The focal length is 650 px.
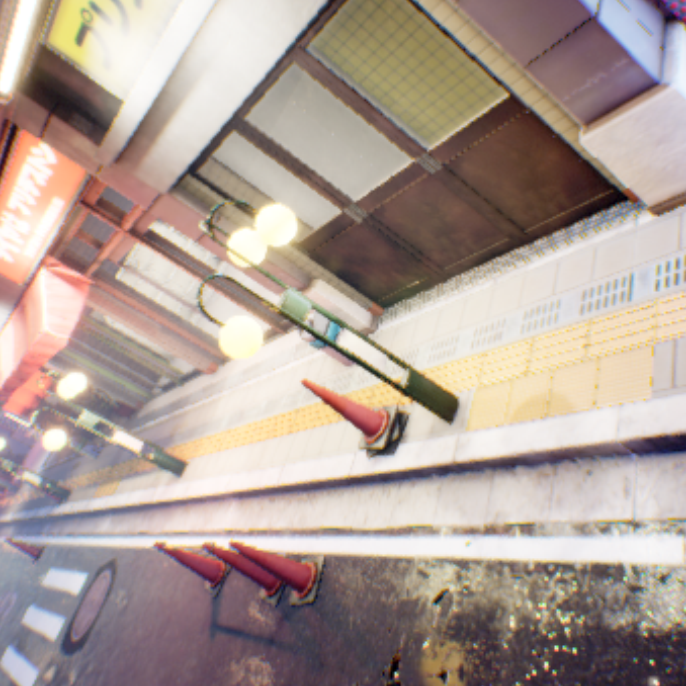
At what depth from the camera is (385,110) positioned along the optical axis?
827 centimetres

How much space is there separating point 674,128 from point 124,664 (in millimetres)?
8415

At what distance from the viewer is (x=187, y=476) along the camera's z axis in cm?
963

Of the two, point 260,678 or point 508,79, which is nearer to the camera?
point 508,79

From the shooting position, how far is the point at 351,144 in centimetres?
778

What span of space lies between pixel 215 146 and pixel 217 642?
4.86 meters

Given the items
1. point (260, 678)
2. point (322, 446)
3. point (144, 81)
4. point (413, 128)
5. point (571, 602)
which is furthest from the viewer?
point (413, 128)

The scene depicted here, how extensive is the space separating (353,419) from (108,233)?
1108cm

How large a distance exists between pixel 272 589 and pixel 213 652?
3.42 feet

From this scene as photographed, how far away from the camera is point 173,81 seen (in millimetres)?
4793

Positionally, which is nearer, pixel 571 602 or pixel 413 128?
pixel 571 602

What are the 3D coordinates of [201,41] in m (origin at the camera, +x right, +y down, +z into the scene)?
(-1.00, -2.14, 4.36)

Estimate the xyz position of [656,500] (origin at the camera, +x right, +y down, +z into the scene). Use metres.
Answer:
(1.71, 0.84, 3.63)

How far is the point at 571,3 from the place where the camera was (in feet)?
11.0

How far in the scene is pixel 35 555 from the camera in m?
15.9

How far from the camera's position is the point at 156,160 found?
572 centimetres

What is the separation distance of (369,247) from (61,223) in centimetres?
382

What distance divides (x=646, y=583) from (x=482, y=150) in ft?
9.79

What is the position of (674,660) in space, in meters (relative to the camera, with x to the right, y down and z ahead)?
(1.55, 1.46, 3.19)

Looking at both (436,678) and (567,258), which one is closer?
(436,678)

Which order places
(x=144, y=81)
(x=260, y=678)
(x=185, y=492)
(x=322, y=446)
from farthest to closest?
(x=185, y=492) → (x=322, y=446) → (x=260, y=678) → (x=144, y=81)

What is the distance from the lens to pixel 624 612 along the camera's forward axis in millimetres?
3502

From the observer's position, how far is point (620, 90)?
3.72 meters
